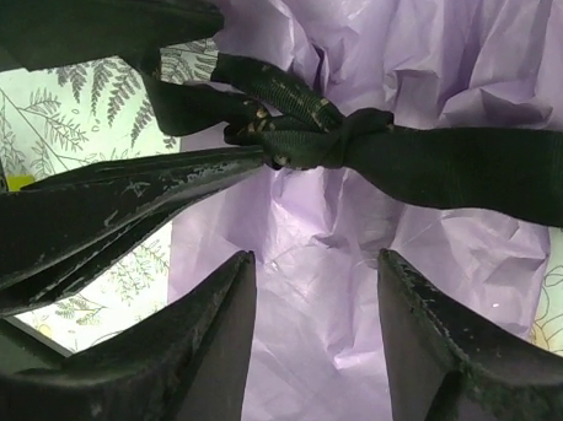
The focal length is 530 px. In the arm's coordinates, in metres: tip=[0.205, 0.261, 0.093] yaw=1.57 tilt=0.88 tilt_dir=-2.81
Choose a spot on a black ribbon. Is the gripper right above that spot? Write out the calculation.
Black ribbon: pixel (553, 178)
Spot straight below the gripper: (362, 241)
Error right in the image ≈ 0.061 m
Error up in the image ≈ 0.023 m
Image right, in the arm's axes = (cos(yaw), sin(yaw)) = (cos(1.57), sin(1.57)) = (0.001, 1.000)
Image up, in the arm's axes = (-sin(yaw), cos(yaw)) = (-1.000, 0.001)
Move = error right × image right + error up × image up = 0.061 × (0.001, 1.000) + 0.023 × (-1.000, 0.001) = (-0.023, 0.061) m
Target = tip + move = (0.205, 0.261) + (-0.023, 0.061) = (0.182, 0.322) m
Length of the move = √((-0.023)² + 0.061²) = 0.065 m
Lined up (within 0.02 m)? 0.065 ≥ 0.02, so no
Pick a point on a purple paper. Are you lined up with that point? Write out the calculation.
Purple paper: pixel (477, 6)
Spot straight below the gripper: (362, 241)
Error right in the image ≈ 0.039 m
Error up in the image ≈ 0.077 m
Image right, in the arm's axes = (cos(yaw), sin(yaw)) = (cos(1.57), sin(1.57)) = (0.001, 1.000)
Image up, in the arm's axes = (-sin(yaw), cos(yaw)) = (-1.000, 0.001)
Move = error right × image right + error up × image up = 0.039 × (0.001, 1.000) + 0.077 × (-1.000, 0.001) = (-0.077, 0.039) m
Target = tip + move = (0.205, 0.261) + (-0.077, 0.039) = (0.128, 0.300) m
Length of the move = √((-0.077)² + 0.039²) = 0.086 m
Lined up (within 0.02 m)? 0.086 ≥ 0.02, so no
